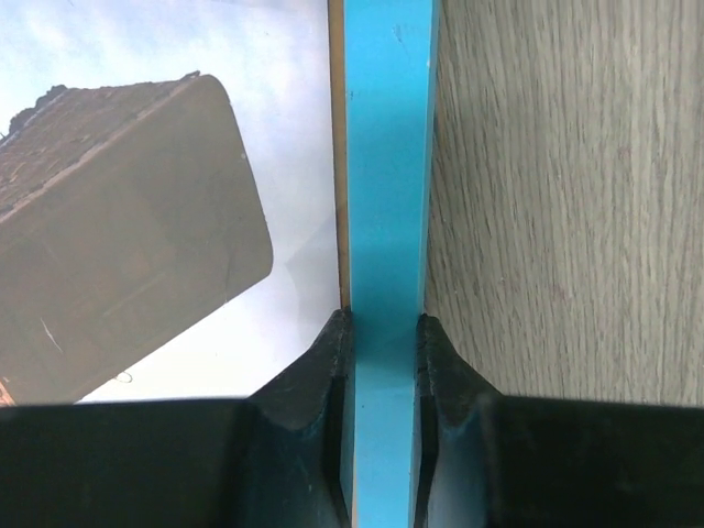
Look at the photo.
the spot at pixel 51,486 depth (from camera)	1.3 inches
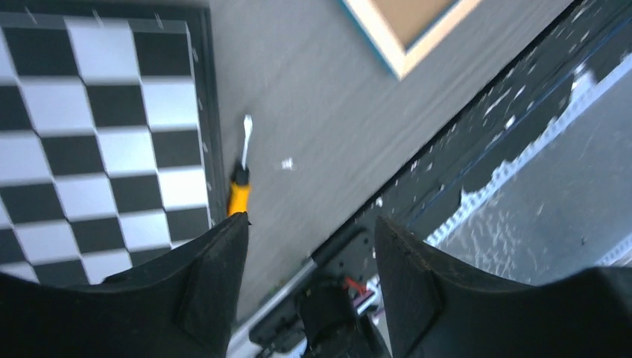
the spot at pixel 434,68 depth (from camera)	12.3 inches
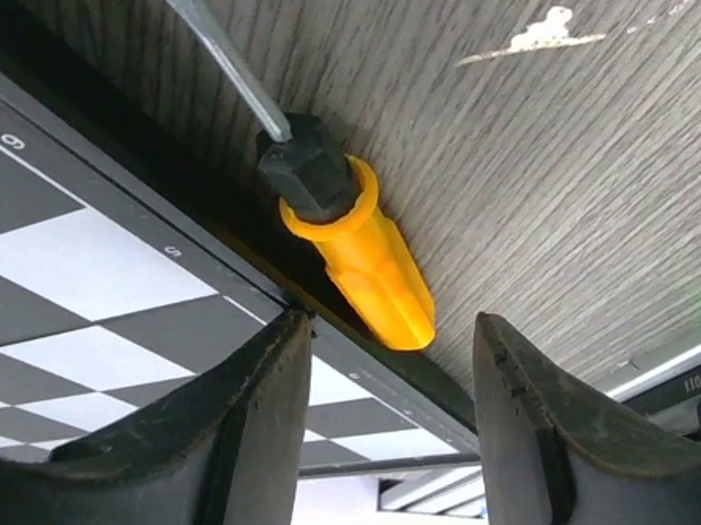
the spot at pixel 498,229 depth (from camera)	6.2 inches
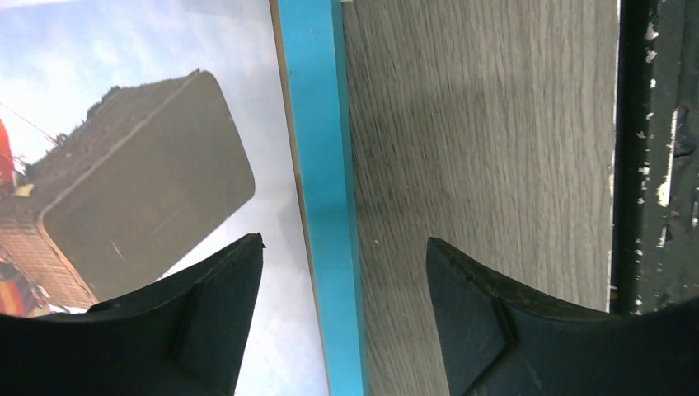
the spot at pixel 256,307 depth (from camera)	8.6 inches
